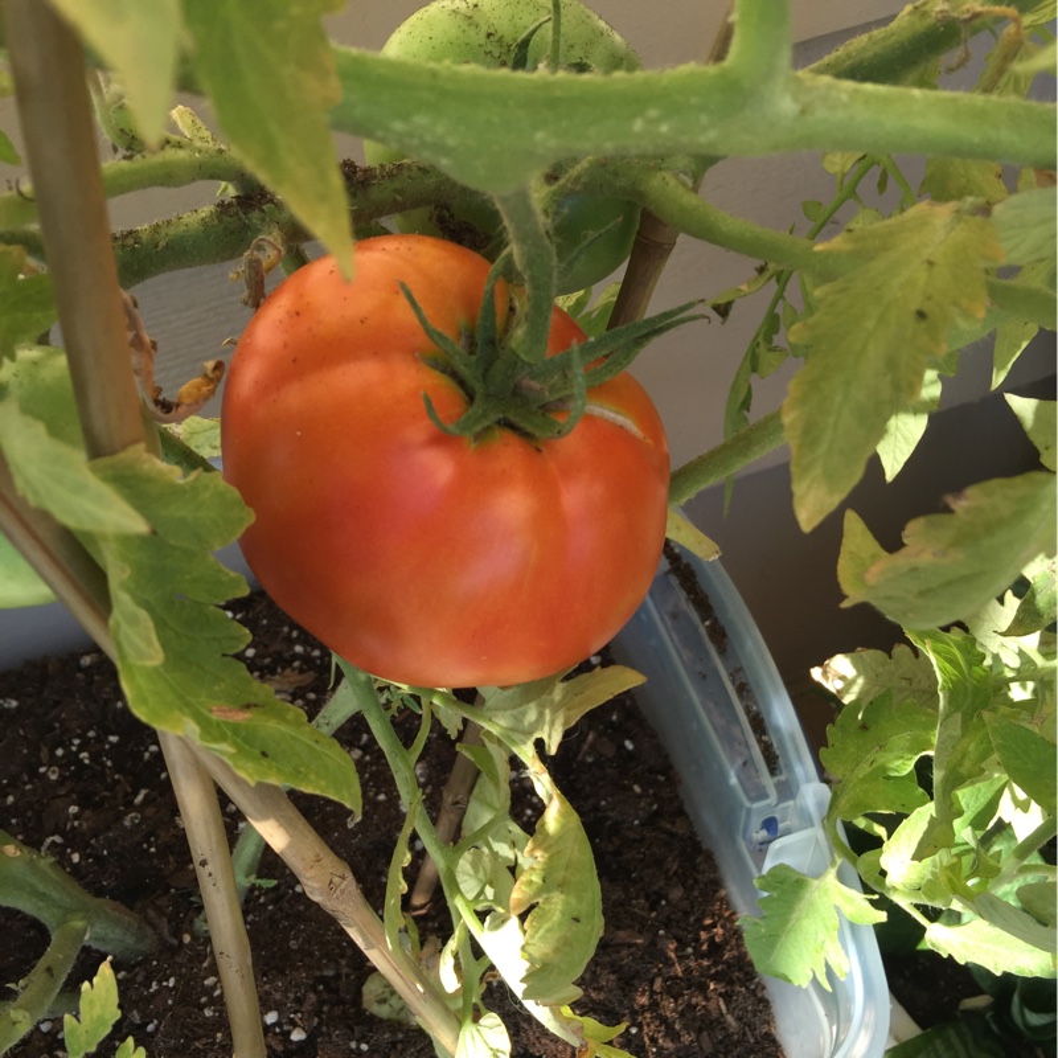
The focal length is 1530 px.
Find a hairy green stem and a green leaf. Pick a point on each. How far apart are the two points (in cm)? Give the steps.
Hairy green stem: at (530, 271), depth ≈ 25.8 cm
Green leaf: at (201, 632), depth ≈ 25.7 cm
Gap across the image ≈ 8.2 cm
Depth gap = 25.8 − 25.7 = 0.1 cm
Straight-line distance = √(gap across the image² + depth gap²) = √(8.2² + 0.1²) = 8.2 cm
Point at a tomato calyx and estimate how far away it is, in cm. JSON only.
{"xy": [530, 381], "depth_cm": 29.3}
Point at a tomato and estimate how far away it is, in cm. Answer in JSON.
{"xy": [423, 489], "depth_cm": 28.2}
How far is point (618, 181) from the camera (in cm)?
30.8
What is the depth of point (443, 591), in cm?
28.5
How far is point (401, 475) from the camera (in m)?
0.280
